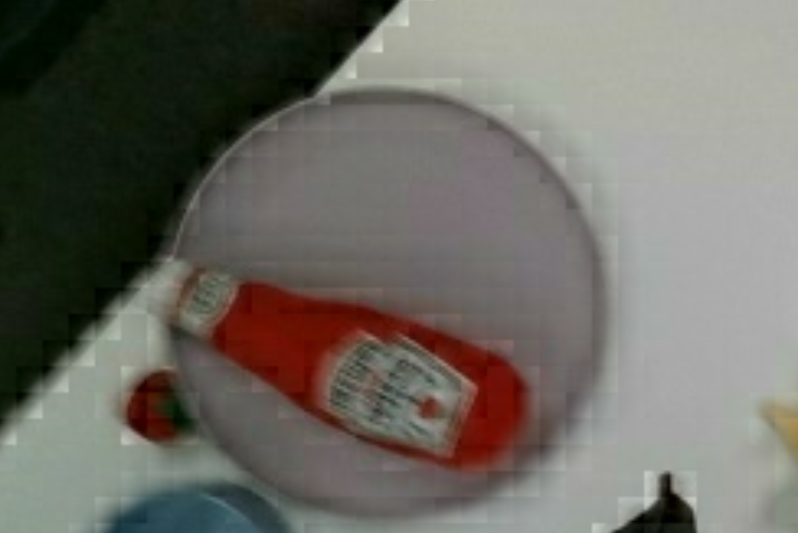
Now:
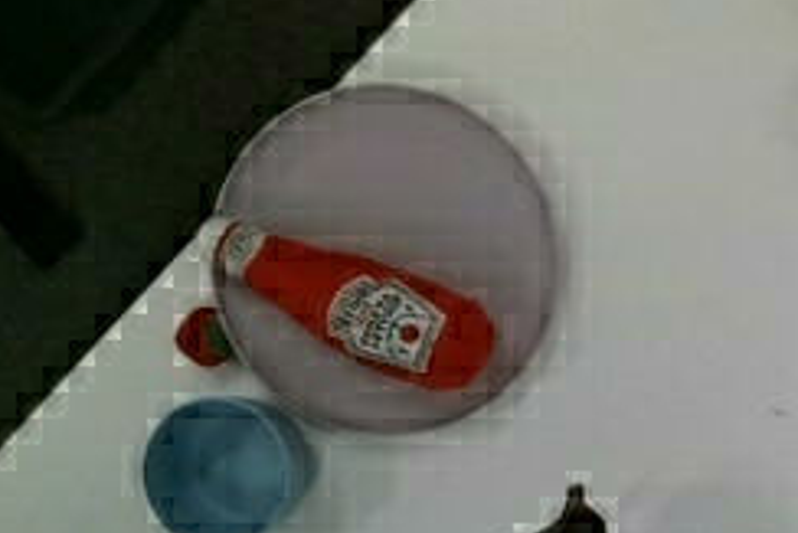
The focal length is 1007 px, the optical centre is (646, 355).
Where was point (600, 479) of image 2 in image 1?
hidden
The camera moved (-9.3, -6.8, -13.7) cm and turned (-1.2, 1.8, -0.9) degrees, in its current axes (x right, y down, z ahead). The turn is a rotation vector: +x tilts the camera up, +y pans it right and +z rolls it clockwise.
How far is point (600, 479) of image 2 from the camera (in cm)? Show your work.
In image 1: hidden, so can't triangulate
Estimated depth ≈ 61.6 cm
